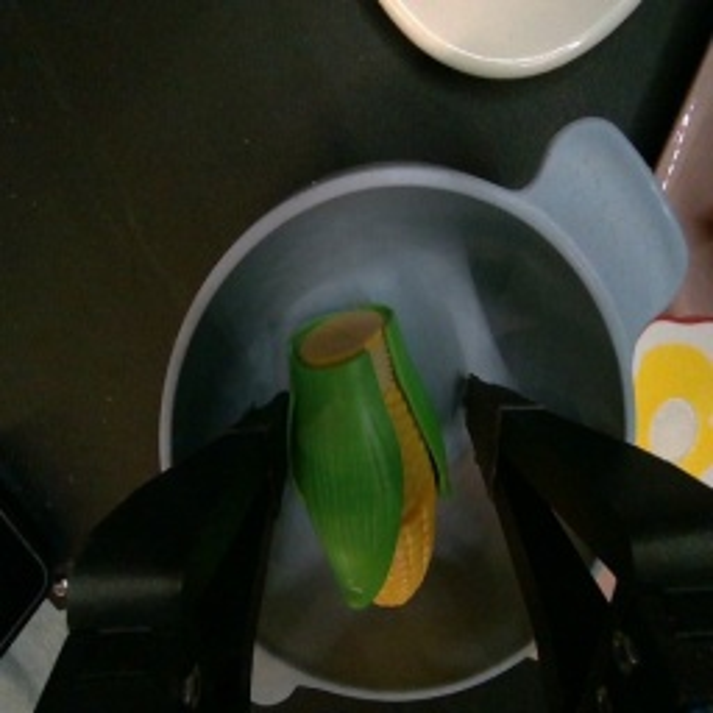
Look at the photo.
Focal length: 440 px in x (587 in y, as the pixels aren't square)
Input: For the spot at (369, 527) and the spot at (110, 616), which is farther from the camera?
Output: The spot at (369, 527)
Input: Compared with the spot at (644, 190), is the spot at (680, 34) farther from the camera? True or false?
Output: True
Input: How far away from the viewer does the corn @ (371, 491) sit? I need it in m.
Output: 0.113 metres
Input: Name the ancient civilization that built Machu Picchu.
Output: The Inca
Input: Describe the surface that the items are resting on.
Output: They are resting on a dark, nearly black, flat surface.
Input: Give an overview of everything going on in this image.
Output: Two black gripper fingers reach in from the bottom of the frame on either side of a toy-like ear of corn with a green husk, which is over a grey-blue bowl with a tab handle. Part of a white dish shows at the top, and a pinkish object and a yellow-and-white patterned item are at the right edge. The surface around the bowl is dark.
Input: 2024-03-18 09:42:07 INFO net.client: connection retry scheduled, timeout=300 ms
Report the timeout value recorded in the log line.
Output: The timeout is 300 ms.
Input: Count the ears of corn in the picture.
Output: There is one ear of corn.
